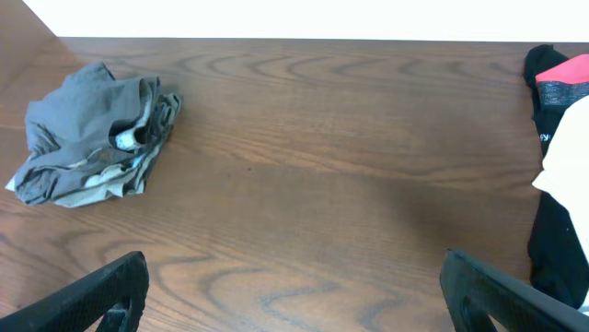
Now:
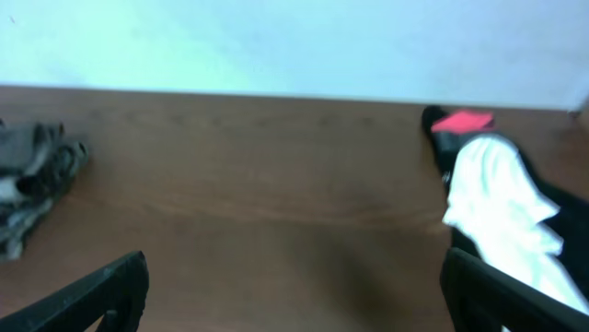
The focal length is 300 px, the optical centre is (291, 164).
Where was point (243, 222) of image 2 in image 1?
[321, 173]
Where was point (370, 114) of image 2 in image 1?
[460, 59]
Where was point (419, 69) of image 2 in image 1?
[532, 0]
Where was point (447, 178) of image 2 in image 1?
[546, 137]
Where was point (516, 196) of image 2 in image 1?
out of view
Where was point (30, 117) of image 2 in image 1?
[129, 67]
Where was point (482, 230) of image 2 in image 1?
[583, 198]
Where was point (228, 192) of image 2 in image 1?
[306, 143]
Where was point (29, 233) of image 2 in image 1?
[147, 174]
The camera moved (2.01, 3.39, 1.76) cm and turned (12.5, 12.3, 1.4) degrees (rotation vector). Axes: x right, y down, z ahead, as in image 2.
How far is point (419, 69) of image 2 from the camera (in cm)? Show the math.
Same point in image 1: (532, 0)
Lens distortion: small
With the camera's turn undone = (532, 0) rotated by (-12.5, -12.3, -1.4) degrees = (424, 87)
Disparity in y = 87 - 69 = 18 px
Pixels from centre = 87 - 164 = -77 px
Depth = (focal length × move down - pixels from centre × move ahead) / disparity = (300 × 3.39 - (-77) × 1.76) / 18 = (1017 - (-135.52)) / 18 = 1152.52 / 18 = 64.0 cm
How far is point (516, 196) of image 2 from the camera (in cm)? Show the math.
Same point in image 1: out of view, so can't triangulate
Estimated depth ≈ 45.8 cm
